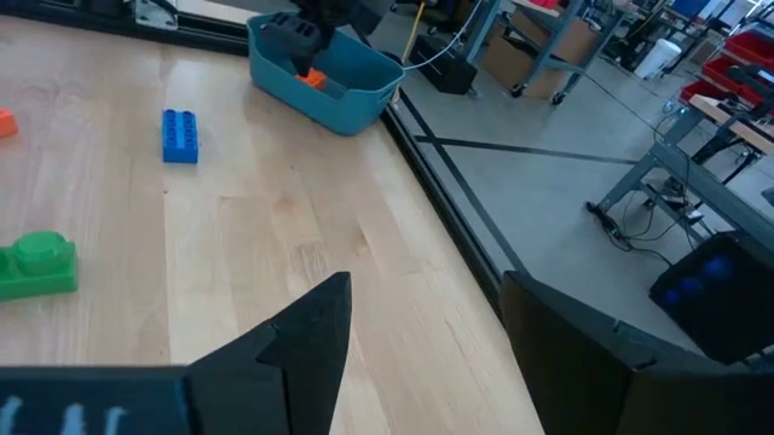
(1) In this wrist-cam shot, is the green block located at [39, 261] on the left or the right side of the fingers?
Solution: left
(2) Is the blue block located at [178, 121] less than 600 millimetres from where the fingers end? True or false?
Solution: true
(3) How far is the green block located at [39, 261] in front of your fingers, counting only the direction they point? Roughly is fine.
Solution: ~128 millimetres
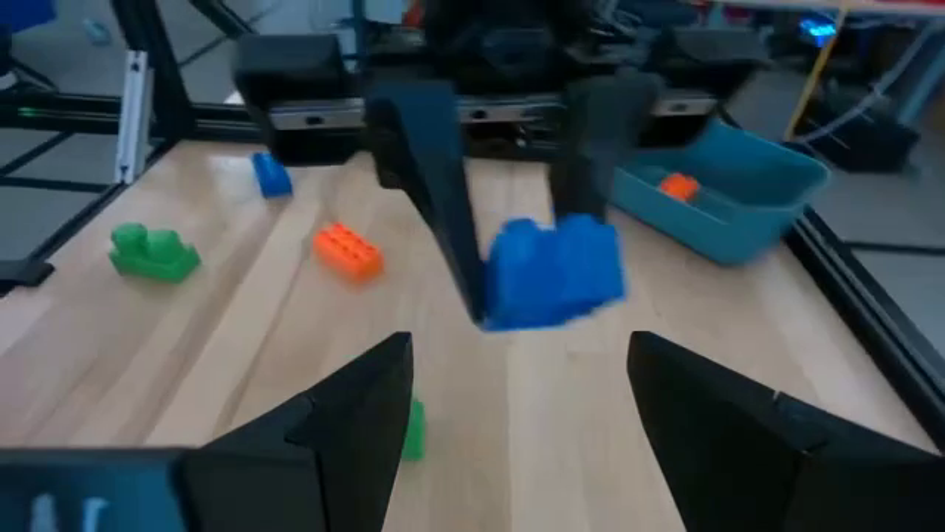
(4) In this wrist-cam shot, is the blue block located at [552, 266] on the left or the right side of the fingers?
Solution: right
(5) Is the orange block located at [352, 257] less than 500 millimetres from where the fingers end? True or false?
Solution: true
(6) How far is the blue block located at [552, 266] in front of your fingers, counting only the direction they point? Roughly is fine.
Solution: ~29 millimetres
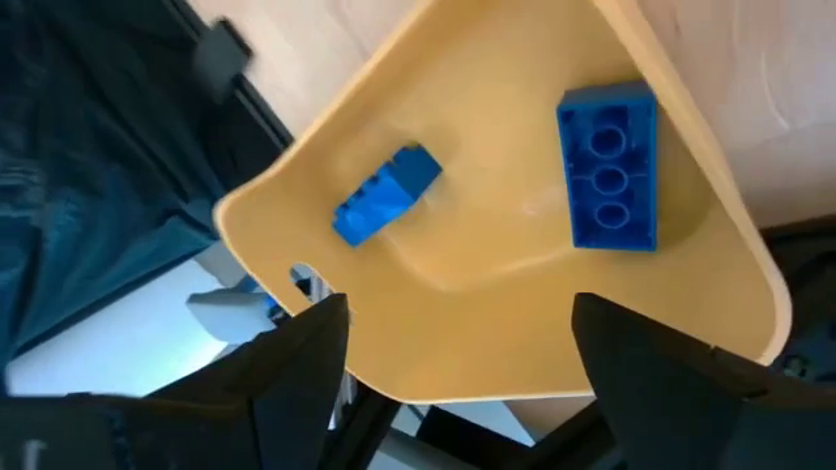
(7) In this wrist-cam shot, is the blue block located at [605, 112] on the left or the right side of the fingers?
Solution: right
(8) Is the yellow bin located at [463, 280] less than 90 millimetres from where the fingers end? True or false?
Solution: false
(9) How far is the blue block located at [605, 112] in front of your fingers, counting only the direction they point? Roughly is fine.
Solution: ~55 millimetres
